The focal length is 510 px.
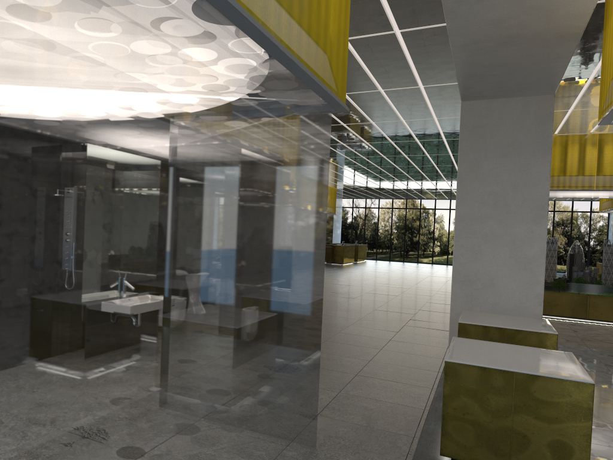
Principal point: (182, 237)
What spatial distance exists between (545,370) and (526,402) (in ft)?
1.34

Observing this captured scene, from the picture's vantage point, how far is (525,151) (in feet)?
33.5

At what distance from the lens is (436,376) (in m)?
9.10

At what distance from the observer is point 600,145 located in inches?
621

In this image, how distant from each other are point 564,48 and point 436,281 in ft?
76.8

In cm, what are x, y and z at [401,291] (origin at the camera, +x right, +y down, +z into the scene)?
(962, 238, 2246)

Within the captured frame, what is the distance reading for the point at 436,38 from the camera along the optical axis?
8792mm

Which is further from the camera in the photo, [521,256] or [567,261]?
[567,261]

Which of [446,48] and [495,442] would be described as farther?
[446,48]

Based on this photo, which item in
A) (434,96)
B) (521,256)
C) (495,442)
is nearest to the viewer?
(495,442)

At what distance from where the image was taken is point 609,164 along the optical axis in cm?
1566

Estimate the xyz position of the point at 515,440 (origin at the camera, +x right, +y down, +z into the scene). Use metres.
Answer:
(3.39, 2.07, 5.22)

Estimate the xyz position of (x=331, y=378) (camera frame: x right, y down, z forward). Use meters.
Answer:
(2.53, 2.39, 8.66)

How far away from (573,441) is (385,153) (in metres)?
17.9

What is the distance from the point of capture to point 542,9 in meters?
6.35

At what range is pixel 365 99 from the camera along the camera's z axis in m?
13.0

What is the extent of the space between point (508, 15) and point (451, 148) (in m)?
14.4

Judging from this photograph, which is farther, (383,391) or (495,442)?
(383,391)

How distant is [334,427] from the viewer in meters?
6.50

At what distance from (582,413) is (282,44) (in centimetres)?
454

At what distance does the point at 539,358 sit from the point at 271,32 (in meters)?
4.87

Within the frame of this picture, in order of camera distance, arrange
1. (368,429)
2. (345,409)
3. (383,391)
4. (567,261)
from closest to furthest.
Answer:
(368,429)
(345,409)
(383,391)
(567,261)

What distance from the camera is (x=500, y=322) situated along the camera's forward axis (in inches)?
323
